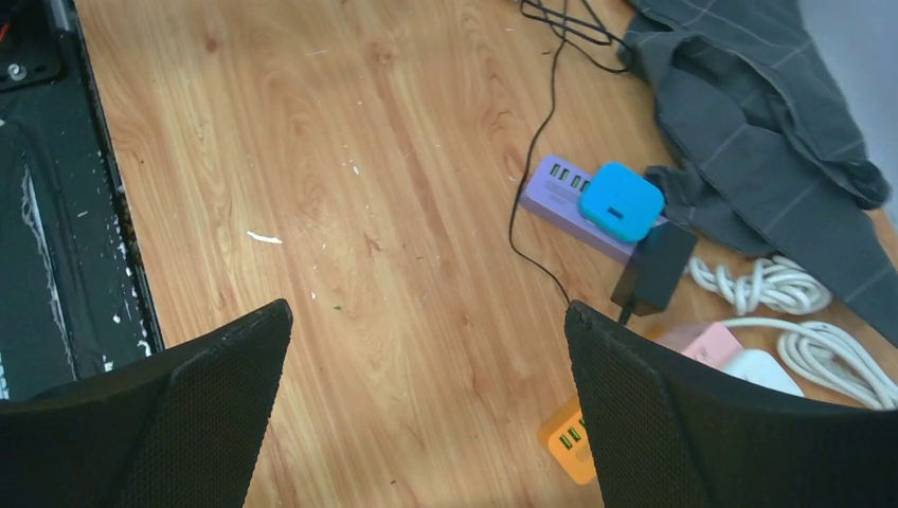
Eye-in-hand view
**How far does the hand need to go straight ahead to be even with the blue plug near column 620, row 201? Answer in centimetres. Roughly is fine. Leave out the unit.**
21

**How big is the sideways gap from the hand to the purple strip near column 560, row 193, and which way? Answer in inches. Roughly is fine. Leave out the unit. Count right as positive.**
4

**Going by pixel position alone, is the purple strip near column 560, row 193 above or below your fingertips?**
Above.

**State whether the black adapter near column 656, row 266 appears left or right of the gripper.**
right

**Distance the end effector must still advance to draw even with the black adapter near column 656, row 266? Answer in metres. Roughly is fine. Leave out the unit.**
0.14

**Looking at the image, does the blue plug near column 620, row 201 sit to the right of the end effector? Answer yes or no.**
Yes.

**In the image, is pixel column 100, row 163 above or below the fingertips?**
Above.

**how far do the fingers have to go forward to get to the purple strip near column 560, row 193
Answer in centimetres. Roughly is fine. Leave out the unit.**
23

